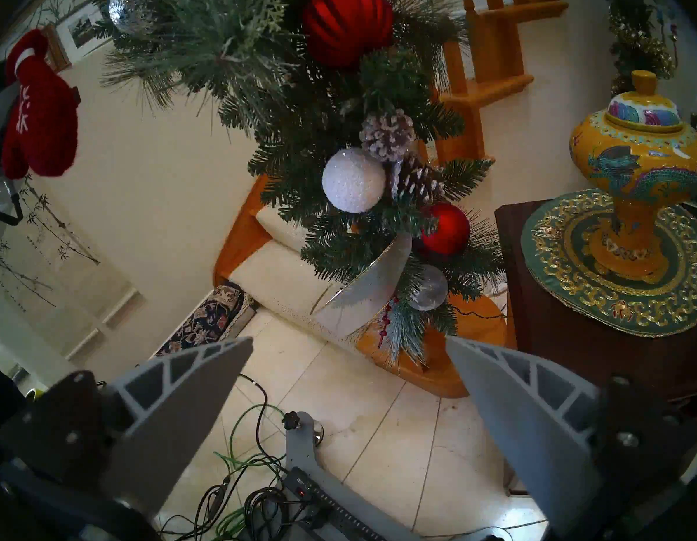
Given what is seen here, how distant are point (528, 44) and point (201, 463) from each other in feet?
5.927

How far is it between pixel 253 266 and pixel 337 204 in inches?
57.37

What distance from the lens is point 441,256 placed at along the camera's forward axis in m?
0.373

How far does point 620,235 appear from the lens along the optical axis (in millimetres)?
264

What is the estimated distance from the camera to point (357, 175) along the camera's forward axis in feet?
0.906

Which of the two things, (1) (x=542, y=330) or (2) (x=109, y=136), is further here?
(2) (x=109, y=136)

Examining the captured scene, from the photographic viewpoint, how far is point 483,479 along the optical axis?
0.695 metres

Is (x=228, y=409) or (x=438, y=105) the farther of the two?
(x=228, y=409)

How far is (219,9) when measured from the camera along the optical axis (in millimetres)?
153

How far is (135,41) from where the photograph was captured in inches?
11.16

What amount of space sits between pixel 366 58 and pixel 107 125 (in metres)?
1.472

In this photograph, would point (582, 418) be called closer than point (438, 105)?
Yes

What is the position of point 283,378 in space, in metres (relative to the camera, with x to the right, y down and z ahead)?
(-0.283, 0.467, 1.207)

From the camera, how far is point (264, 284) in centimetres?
148.8

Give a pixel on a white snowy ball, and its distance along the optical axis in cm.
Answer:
(354,180), 27.7 cm

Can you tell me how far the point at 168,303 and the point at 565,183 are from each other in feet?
6.257

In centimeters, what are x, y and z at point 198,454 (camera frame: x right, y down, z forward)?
(-61.8, 76.1, 105.9)

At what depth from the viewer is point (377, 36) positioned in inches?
7.76
